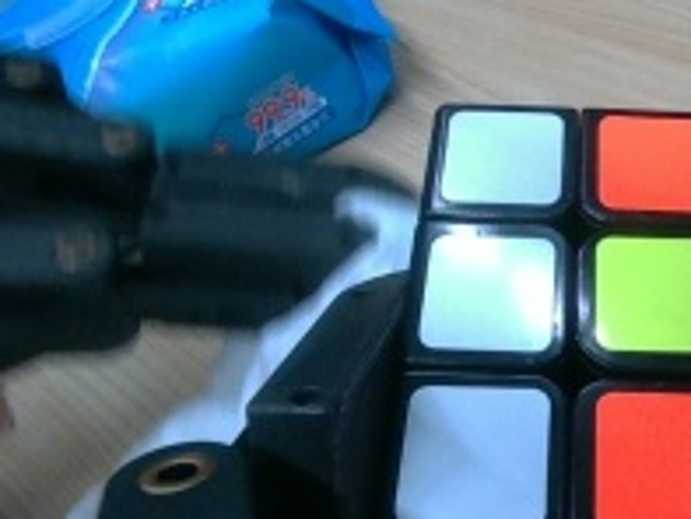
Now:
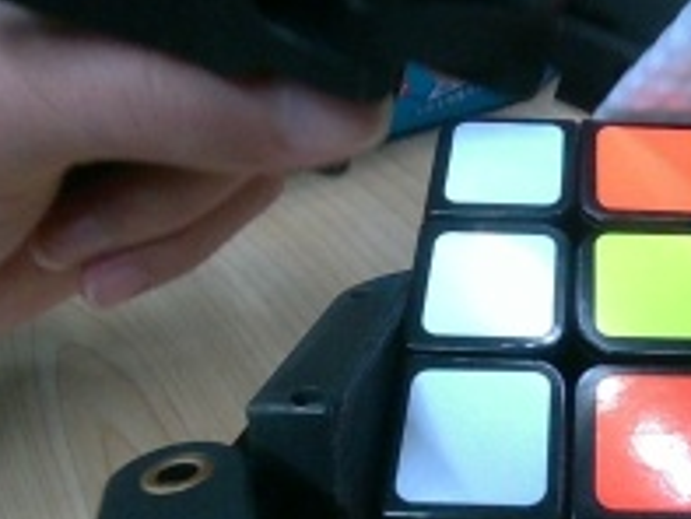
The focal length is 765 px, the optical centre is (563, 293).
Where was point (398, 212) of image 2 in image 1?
hidden
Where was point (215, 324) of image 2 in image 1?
[68, 425]
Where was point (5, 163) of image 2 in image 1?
out of view
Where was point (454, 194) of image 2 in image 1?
moved
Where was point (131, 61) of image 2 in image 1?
out of view
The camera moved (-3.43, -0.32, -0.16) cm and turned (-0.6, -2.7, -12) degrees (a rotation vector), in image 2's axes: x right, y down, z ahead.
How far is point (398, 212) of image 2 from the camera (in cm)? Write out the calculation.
In image 1: hidden, so can't triangulate
Depth by eye: about 26.0 cm
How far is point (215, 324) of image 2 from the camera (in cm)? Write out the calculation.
In image 1: (68, 425)
Lens distortion: small
With the camera's turn undone = (68, 425) rotated by (0.6, 2.7, 12) degrees = (103, 314)
Shift in x = 103 - 215 = -112 px
Pixels from centre = 103 - 563 = -460 px
Depth = (focal length * move right - pixels from centre * move ahead) / shift = (765 * (-3.43) - (-460) * (-0.16)) / (-112) = (-2623.95 - 73.6) / (-112) = -2697.55 / (-112) = 24.1 cm
